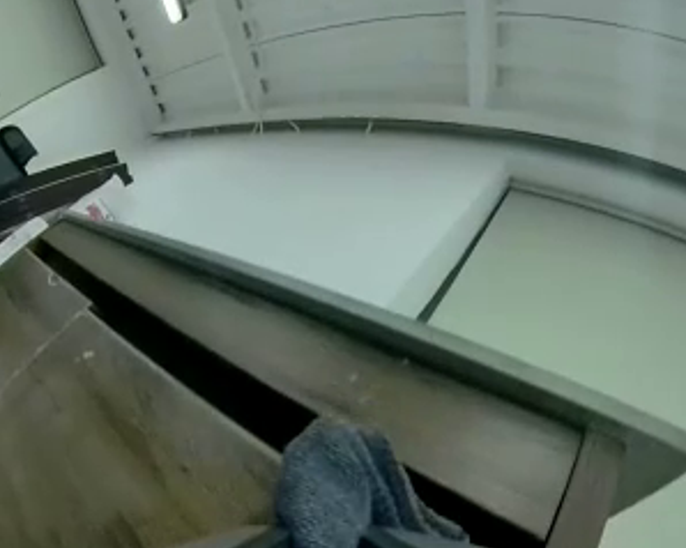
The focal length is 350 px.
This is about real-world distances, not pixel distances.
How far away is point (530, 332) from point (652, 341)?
0.424 metres

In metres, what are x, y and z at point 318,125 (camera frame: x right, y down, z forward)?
(-0.168, -1.078, 2.500)

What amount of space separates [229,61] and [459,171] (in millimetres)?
1978

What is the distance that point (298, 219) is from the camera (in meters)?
1.456

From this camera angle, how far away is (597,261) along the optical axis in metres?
1.228

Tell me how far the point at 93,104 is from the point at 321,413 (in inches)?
167.96

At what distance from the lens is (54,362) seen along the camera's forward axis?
212 millimetres

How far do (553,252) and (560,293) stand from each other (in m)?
0.256

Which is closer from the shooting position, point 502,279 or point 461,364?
point 461,364

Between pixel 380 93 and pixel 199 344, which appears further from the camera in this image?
pixel 380 93

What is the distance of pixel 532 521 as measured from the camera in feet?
0.294

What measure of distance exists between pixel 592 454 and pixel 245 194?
1855 mm

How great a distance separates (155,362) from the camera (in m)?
0.196

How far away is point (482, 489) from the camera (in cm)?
10.3

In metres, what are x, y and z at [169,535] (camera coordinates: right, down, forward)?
(-0.073, 0.104, 0.105)

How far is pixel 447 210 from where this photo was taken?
4.398ft

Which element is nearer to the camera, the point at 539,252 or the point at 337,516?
the point at 337,516

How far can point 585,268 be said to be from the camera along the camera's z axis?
3.958 ft

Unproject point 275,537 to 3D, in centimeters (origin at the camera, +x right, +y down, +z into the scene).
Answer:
(-2.0, 7.6, 8.0)

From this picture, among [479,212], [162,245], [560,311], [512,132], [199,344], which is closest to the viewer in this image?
[199,344]

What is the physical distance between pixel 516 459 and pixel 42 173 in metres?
2.983

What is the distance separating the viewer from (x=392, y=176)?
165.4 centimetres

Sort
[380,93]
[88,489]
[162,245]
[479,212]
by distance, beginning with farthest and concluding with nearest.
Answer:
[380,93] → [479,212] → [162,245] → [88,489]
